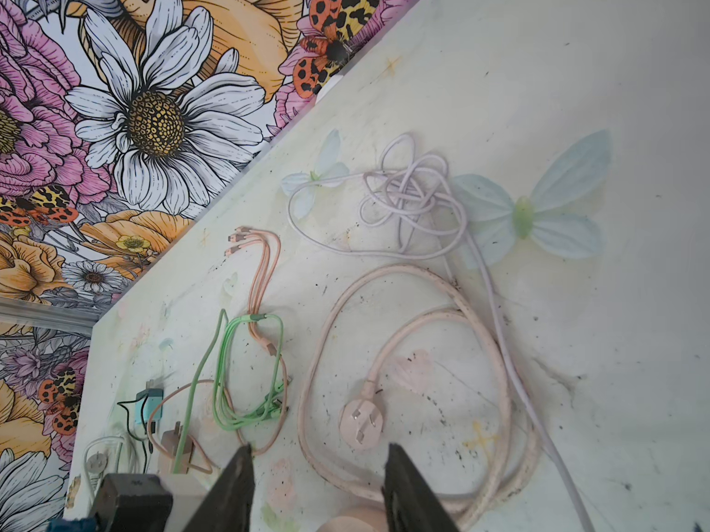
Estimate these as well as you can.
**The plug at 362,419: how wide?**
1.3 in

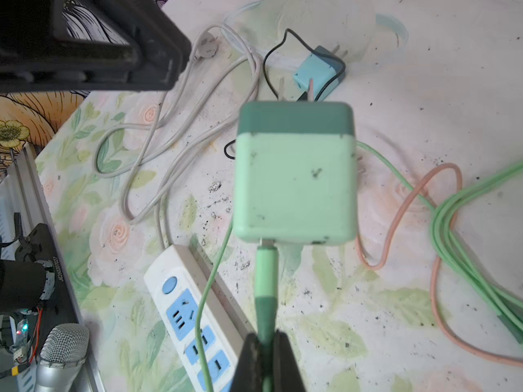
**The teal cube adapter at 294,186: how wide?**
1.5 in

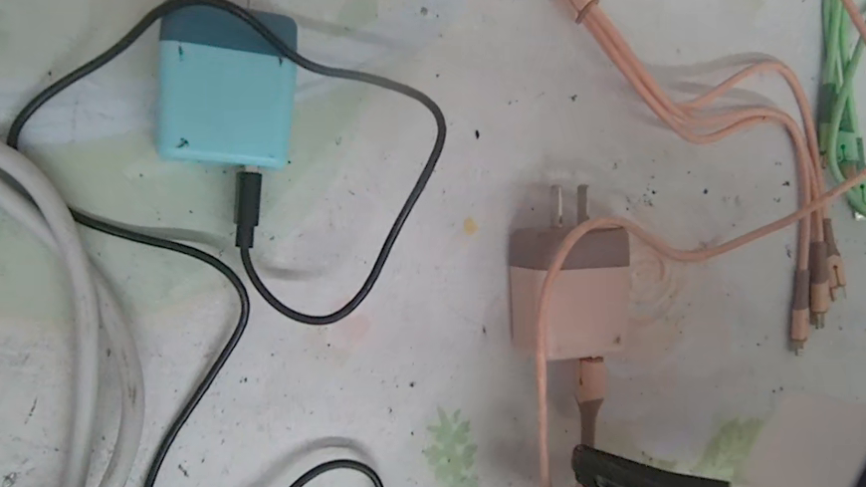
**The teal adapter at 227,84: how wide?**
1.5 in

